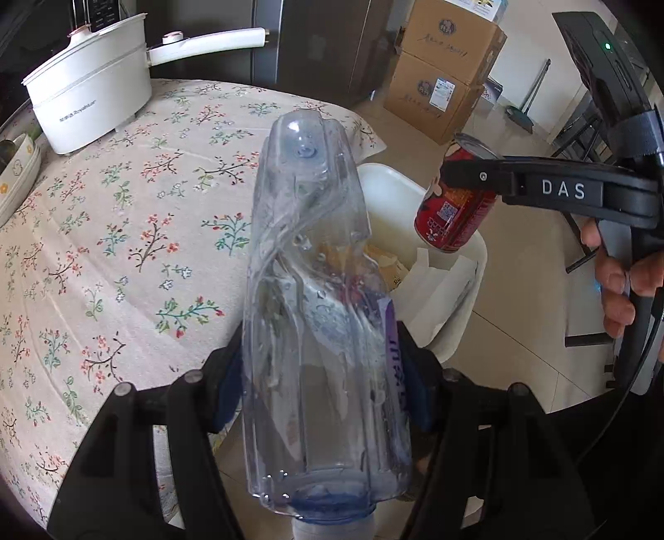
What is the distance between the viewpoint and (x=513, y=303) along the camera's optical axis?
59.8 centimetres

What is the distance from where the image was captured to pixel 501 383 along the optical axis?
18.99 inches

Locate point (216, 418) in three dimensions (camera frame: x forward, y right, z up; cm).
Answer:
(6.4, -3.3, -4.9)

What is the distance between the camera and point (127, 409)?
0.172ft

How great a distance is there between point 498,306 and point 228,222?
70.8cm

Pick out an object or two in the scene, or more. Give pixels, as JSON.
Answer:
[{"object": "crumpled clear plastic bottle", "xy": [315, 298]}]

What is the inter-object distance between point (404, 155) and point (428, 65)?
1.348ft

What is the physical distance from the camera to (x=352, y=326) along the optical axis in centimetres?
9.3

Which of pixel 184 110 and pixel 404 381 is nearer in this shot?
pixel 404 381

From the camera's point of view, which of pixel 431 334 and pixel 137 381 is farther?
pixel 431 334

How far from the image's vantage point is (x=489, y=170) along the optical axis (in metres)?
0.112

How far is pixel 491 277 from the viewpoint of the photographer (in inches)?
24.69

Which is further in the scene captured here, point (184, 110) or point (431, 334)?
point (184, 110)

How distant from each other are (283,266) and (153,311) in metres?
0.132

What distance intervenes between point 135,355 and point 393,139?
97.3 centimetres

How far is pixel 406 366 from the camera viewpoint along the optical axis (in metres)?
0.087

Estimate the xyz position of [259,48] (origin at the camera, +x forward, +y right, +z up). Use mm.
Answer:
(372, -124, 430)

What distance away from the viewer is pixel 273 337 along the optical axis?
89 millimetres
